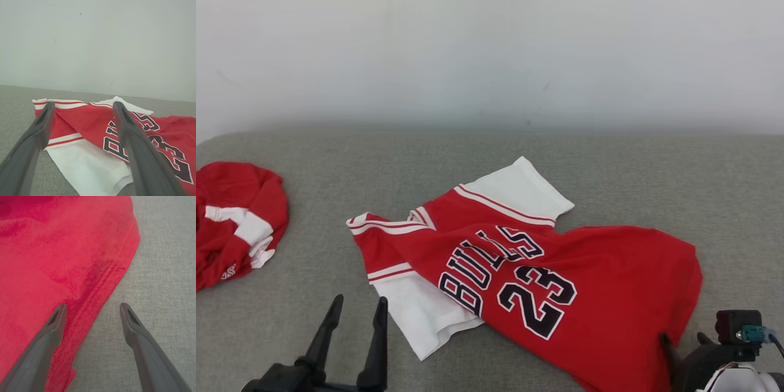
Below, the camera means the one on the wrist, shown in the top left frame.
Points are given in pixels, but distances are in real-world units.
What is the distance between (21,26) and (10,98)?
11.85 inches

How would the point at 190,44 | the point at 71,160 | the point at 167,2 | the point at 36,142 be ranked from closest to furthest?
the point at 36,142
the point at 71,160
the point at 167,2
the point at 190,44

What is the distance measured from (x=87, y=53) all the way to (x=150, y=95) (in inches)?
15.41

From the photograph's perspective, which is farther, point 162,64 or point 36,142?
point 162,64

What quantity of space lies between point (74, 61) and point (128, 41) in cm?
23.7

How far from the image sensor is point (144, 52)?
0.64m

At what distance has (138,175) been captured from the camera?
0.07 m

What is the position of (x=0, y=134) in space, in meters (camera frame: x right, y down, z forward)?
(-0.175, 0.067, 0.236)

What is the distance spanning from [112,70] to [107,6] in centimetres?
24.6

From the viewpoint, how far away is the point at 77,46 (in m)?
0.57

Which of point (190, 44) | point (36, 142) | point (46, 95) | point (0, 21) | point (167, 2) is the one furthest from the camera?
point (190, 44)

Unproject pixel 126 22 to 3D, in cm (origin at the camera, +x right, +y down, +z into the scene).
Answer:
(10.8, -29.4, 57.1)

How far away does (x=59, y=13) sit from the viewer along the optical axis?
50.3 centimetres

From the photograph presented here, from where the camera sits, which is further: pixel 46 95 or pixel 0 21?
pixel 0 21

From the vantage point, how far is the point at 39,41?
52.4cm

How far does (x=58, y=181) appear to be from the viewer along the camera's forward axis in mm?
194

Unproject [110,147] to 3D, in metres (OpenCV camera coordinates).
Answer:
(0.019, 0.078, 0.225)

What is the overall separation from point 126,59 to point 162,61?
175 millimetres

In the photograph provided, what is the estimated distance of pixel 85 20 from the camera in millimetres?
534

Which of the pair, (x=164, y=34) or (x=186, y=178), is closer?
(x=186, y=178)

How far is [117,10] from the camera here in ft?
1.79

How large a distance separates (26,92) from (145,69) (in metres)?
0.52

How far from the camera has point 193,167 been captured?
262 millimetres
